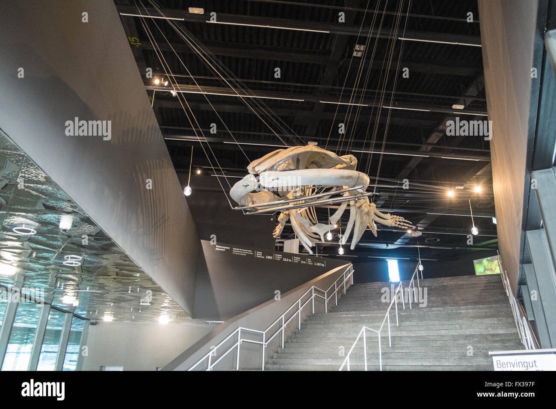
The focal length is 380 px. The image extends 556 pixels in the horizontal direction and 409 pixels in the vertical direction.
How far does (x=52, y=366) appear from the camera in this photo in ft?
32.4

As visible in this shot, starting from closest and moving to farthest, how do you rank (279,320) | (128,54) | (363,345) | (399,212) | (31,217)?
(31,217), (128,54), (363,345), (279,320), (399,212)

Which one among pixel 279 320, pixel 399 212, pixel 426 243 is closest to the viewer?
pixel 279 320

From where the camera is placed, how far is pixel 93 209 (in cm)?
388

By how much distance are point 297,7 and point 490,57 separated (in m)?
3.49

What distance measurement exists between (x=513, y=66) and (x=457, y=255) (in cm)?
2207

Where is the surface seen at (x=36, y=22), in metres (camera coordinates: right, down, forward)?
(-1.73, -1.31, 2.74)

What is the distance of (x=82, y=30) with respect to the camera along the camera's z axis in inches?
138

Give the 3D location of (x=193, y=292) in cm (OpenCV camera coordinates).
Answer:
(-234, 242, 1053)

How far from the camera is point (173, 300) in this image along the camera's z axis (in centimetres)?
819

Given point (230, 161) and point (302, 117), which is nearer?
point (302, 117)

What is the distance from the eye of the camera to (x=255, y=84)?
28.6 ft

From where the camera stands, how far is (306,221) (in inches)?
277

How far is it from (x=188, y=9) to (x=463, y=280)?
9.60 meters

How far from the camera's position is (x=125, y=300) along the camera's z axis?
835 centimetres

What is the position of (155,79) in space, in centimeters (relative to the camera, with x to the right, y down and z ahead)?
(-247, -251, 772)

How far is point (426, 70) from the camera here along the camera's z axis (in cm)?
793

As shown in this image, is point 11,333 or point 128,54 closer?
point 128,54

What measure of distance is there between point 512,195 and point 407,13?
3558 mm

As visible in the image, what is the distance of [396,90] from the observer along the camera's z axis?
29.1 ft

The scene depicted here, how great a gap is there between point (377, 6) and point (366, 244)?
560 inches

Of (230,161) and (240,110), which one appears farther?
(230,161)

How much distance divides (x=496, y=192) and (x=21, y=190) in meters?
8.23
